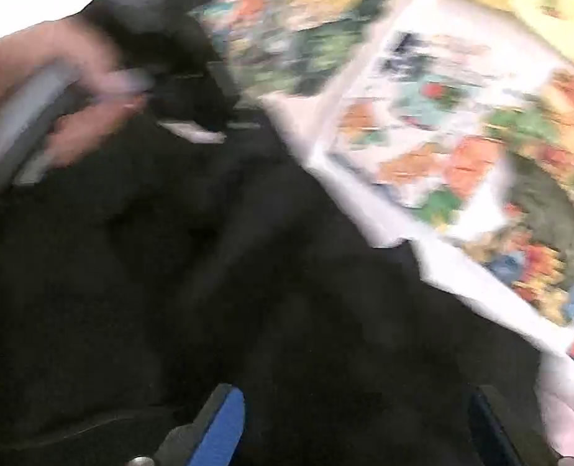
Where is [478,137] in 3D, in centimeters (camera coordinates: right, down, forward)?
(30.1, -16.4, 54.7)

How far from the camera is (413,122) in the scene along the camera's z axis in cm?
60.6

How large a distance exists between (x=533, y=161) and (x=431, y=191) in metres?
0.180

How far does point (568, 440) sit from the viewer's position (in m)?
0.305

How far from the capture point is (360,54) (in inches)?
25.84

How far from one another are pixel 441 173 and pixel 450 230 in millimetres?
98

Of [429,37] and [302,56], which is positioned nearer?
[429,37]

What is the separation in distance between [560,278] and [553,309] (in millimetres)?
51

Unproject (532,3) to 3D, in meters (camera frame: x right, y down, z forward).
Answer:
(0.373, -0.405, 0.449)

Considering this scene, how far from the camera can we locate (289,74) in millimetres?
745

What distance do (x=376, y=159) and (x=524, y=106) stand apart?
273 mm

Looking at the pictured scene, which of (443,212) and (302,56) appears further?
(302,56)

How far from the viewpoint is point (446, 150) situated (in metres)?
0.578

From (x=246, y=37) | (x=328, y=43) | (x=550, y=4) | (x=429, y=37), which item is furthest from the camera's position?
(x=246, y=37)

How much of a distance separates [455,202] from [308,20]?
48.8cm

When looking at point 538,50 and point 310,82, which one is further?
point 310,82

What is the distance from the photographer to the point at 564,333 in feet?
1.537

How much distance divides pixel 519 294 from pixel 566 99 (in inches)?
13.17

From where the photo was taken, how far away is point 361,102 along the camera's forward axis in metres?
0.657

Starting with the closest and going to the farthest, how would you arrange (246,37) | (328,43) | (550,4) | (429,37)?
(550,4) → (429,37) → (328,43) → (246,37)

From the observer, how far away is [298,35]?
2.402 feet

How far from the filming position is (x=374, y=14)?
0.636 meters

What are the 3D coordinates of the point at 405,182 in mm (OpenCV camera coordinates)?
(198, -89, 618)
